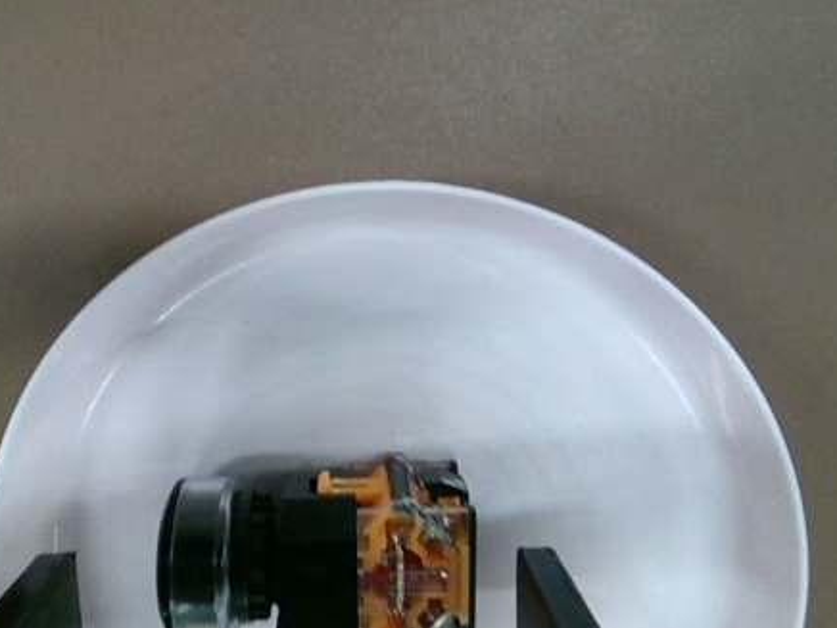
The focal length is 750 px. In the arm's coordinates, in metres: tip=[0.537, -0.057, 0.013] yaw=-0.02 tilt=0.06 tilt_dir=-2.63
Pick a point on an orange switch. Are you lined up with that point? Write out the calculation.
Orange switch: at (313, 575)
Spot straight below the gripper: (296, 563)
Error right in the picture ≈ 0.004 m
Error up in the picture ≈ 0.000 m
Picture right, in the arm's axes = (cos(yaw), sin(yaw)) = (cos(-0.02), sin(-0.02)) = (1.000, -0.020)
Picture up, in the arm's axes = (-sin(yaw), cos(yaw)) = (0.020, 1.000)
Move = error right × picture right + error up × picture up = 0.004 × (1.000, -0.020) + 0.000 × (0.020, 1.000) = (0.004, 0.000) m
Target = tip + move = (0.537, -0.057) + (0.004, 0.000) = (0.541, -0.057) m
Distance to move = √(0.004² + 0.000²) = 0.004 m
Lined up (within 0.02 m)? 0.004 < 0.02, so yes
